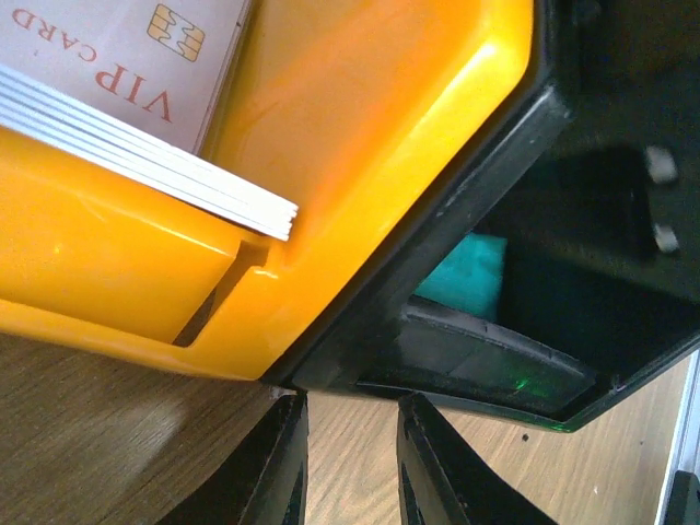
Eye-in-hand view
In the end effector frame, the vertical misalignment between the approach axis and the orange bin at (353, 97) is 7 cm up.
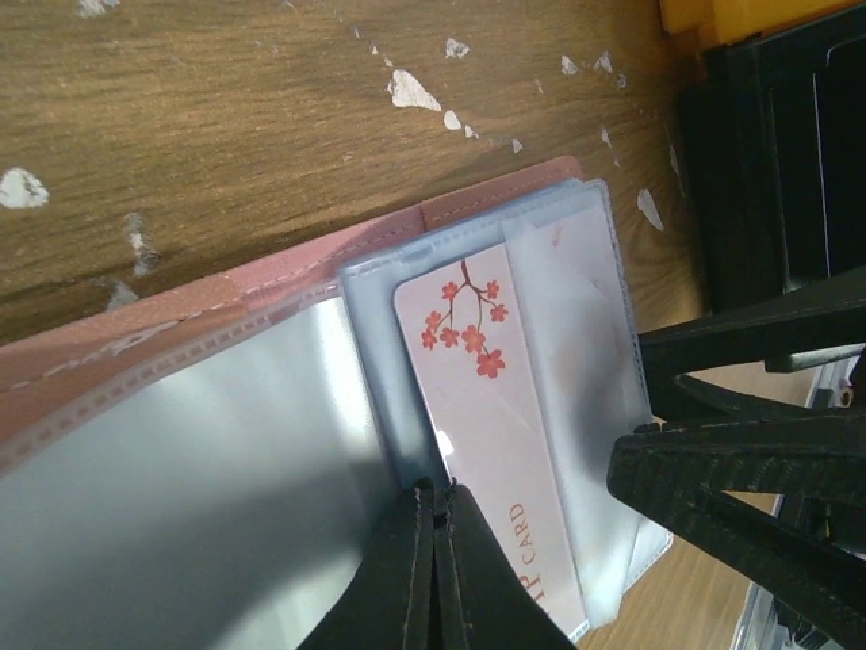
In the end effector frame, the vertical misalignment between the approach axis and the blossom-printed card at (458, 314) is 3 cm up.
